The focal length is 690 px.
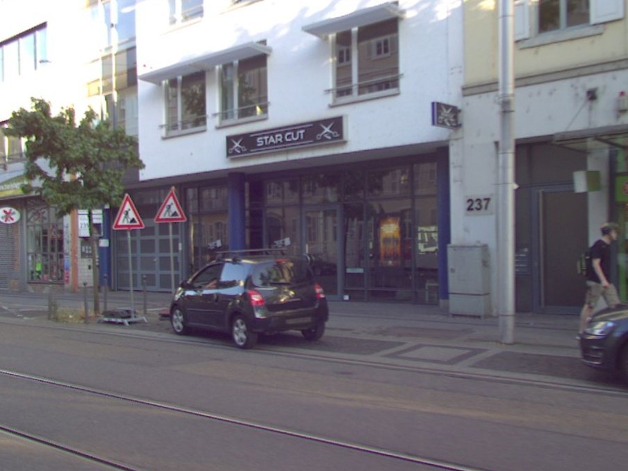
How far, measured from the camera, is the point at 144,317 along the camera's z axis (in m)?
16.5

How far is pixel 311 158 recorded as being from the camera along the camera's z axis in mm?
17111

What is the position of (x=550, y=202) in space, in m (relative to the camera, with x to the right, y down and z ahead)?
(4.67, -0.63, 14.00)

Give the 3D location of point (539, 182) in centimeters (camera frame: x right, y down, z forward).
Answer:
(450, -103, 1411)

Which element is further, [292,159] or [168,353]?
[292,159]

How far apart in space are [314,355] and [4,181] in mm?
20274

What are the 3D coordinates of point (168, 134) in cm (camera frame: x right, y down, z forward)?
(-440, -298, 2070)

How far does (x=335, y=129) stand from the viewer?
16.5 metres

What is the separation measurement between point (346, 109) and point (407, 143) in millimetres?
1873

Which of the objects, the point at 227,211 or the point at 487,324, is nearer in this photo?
the point at 487,324

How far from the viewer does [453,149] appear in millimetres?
15627

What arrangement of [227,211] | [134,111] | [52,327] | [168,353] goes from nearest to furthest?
[168,353] < [52,327] < [227,211] < [134,111]

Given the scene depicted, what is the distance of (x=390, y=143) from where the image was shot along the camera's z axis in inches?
613

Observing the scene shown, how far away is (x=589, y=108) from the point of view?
1290 cm

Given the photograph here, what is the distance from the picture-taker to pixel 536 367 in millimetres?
9256

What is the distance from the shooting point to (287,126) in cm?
1740

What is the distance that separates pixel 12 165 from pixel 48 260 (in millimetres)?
3965

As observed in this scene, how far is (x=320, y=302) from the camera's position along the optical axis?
1157 cm

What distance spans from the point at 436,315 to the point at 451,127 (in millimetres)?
3875

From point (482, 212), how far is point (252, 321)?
5.72 m

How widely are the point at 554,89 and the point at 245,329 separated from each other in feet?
24.0

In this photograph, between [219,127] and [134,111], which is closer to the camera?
[219,127]

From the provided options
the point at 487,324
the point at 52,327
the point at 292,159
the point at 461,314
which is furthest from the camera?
the point at 292,159
